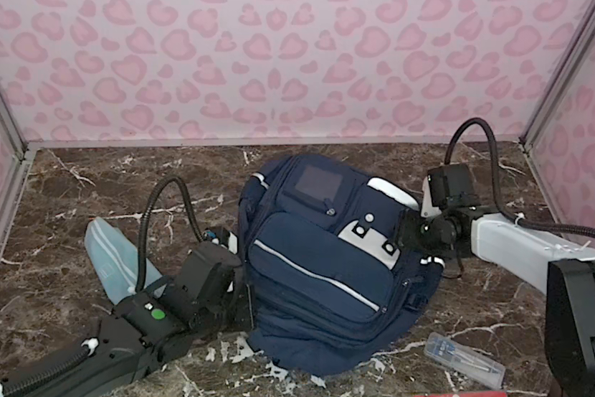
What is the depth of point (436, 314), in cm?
96.2
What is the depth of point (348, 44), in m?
1.07
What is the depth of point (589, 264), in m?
0.55
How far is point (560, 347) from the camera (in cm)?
52.7
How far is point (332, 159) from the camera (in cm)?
119.6
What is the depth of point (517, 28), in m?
1.05
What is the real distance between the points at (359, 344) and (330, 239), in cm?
19.4
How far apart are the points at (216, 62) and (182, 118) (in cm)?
17.3
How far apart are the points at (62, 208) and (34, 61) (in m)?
0.30
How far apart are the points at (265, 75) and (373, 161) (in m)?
0.31
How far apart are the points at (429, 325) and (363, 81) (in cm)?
51.5
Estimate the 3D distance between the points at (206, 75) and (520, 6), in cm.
62.4
